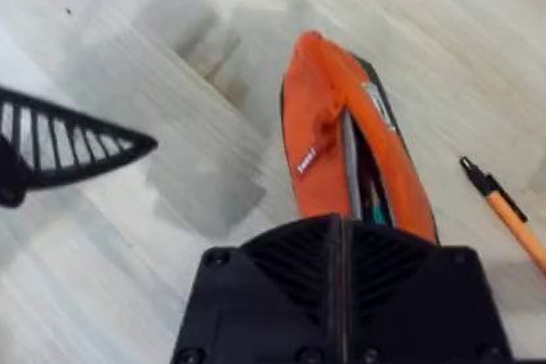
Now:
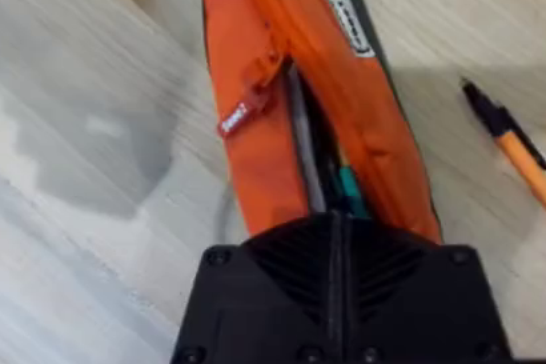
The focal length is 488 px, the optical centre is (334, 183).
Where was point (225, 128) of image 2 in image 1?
[300, 169]
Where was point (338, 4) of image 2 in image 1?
[373, 95]
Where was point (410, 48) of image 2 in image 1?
[421, 134]
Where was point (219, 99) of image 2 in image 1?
[289, 157]
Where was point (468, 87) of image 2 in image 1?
[463, 159]
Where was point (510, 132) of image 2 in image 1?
[495, 192]
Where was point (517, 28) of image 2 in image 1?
[496, 122]
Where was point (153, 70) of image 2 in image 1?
[236, 146]
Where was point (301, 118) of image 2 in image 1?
[351, 154]
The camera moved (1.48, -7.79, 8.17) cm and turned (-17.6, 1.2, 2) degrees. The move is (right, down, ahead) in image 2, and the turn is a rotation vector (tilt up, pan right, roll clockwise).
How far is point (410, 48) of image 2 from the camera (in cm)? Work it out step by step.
Same point in image 1: (421, 134)
Lens distortion: small
Corrected for the turn = (421, 134) rotated by (17.6, -1.2, -2) degrees = (413, -30)
Parallax in y = -30 - 48 = -78 px
Pixels from centre = -30 - 183 = -213 px
Depth = (focal length * move down - pixels from centre * move ahead) / parallax = (488 * (-7.79) - (-213) * 8.17) / (-78) = (-3801.52 - (-1740.21)) / (-78) = -2061.31 / (-78) = 26.4 cm
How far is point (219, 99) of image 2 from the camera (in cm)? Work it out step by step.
Same point in image 1: (289, 157)
Lens distortion: small
Corrected for the turn = (289, 157) rotated by (17.6, -1.2, -2) degrees = (272, 1)
Parallax in y = 1 - 99 = -98 px
Pixels from centre = 1 - 183 = -182 px
Depth = (focal length * move down - pixels from centre * move ahead) / parallax = (488 * (-7.79) - (-182) * 8.17) / (-98) = (-3801.52 - (-1486.94)) / (-98) = -2314.58 / (-98) = 23.6 cm
